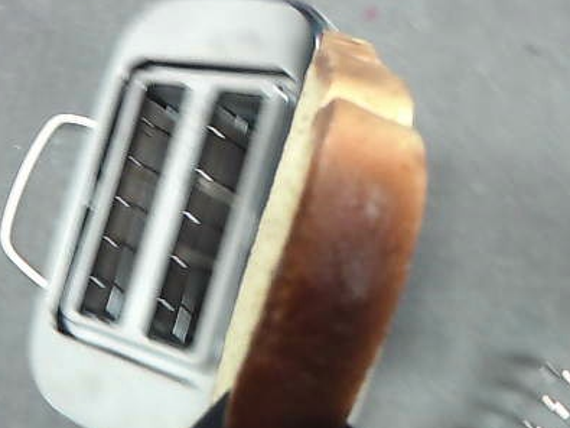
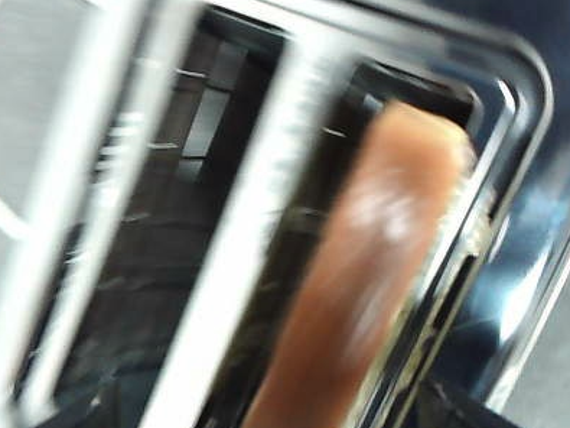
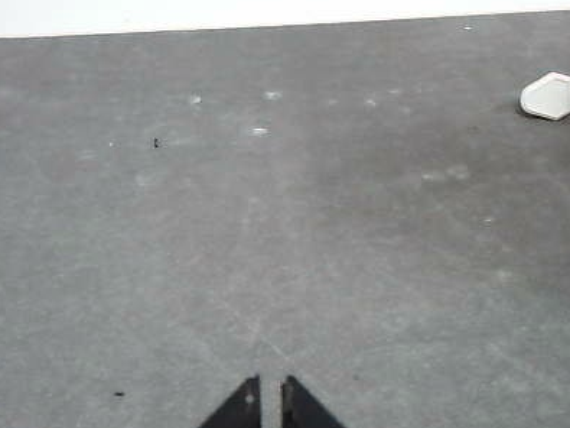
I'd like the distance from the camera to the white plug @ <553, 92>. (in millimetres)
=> 502 mm
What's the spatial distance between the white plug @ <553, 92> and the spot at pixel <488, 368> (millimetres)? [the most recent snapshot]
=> 291 mm
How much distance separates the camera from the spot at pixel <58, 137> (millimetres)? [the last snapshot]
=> 487 mm
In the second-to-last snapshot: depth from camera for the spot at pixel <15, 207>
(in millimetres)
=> 471 mm
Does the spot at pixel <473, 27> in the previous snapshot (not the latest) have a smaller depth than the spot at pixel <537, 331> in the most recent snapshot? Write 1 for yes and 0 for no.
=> 1
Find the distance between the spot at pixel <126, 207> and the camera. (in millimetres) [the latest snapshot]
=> 402 mm
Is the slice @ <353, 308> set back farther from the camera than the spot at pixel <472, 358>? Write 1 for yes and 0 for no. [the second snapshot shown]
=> 0
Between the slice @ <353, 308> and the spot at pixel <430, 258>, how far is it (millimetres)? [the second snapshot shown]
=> 23 mm
